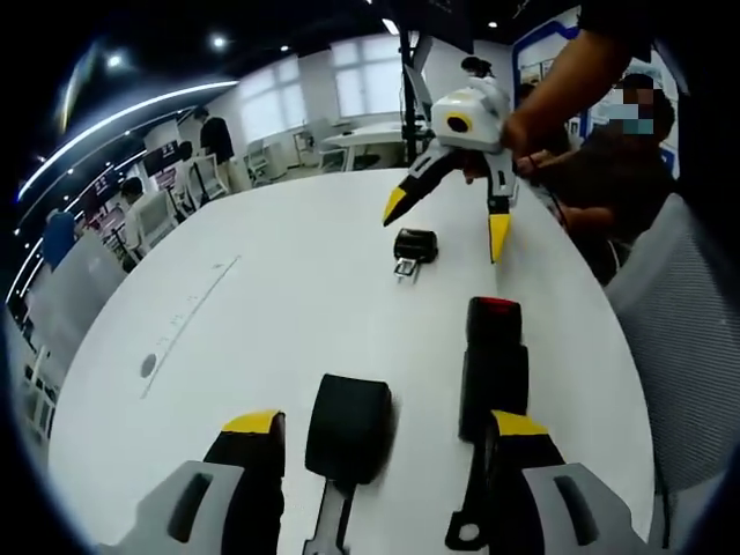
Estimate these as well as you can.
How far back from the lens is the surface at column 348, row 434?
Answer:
14 centimetres
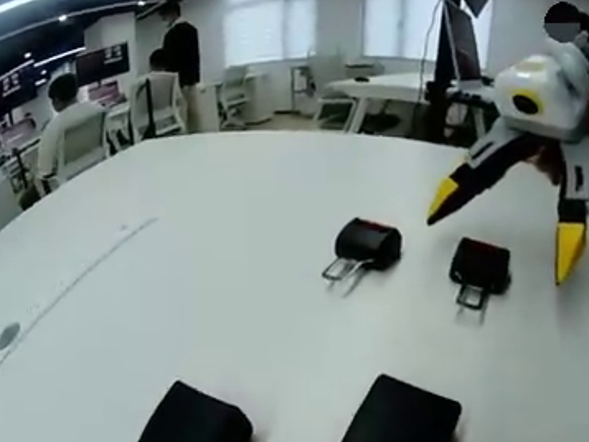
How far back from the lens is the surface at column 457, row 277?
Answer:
26 centimetres
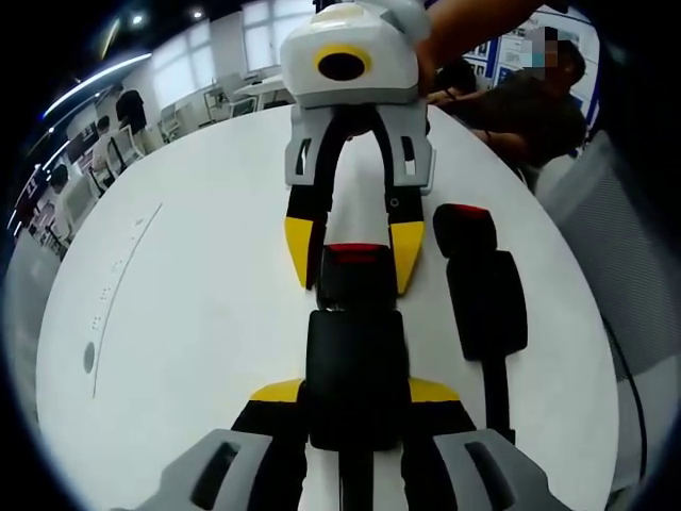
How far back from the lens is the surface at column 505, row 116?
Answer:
50 centimetres
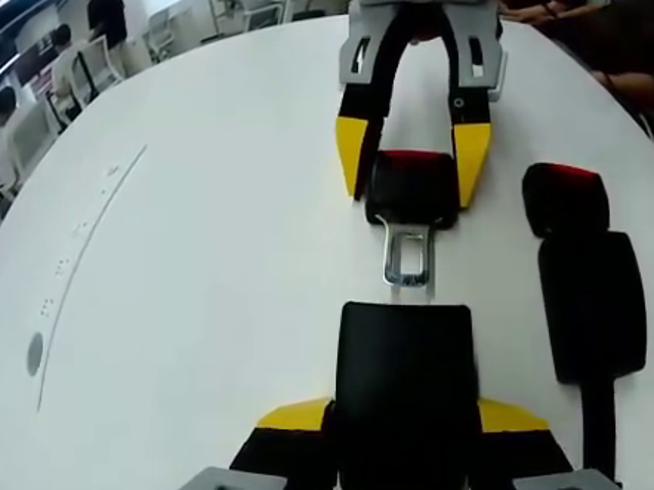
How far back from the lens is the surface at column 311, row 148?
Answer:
23 centimetres
